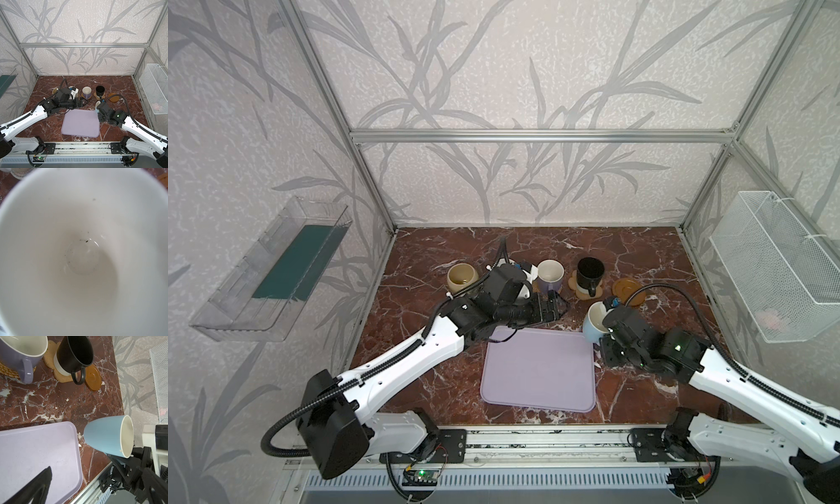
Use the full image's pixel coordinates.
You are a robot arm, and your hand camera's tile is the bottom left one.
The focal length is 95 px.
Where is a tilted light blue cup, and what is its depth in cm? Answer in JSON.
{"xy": [104, 434], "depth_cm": 19.6}
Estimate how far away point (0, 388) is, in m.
0.21
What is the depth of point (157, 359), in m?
0.52
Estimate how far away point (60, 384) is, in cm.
31.6
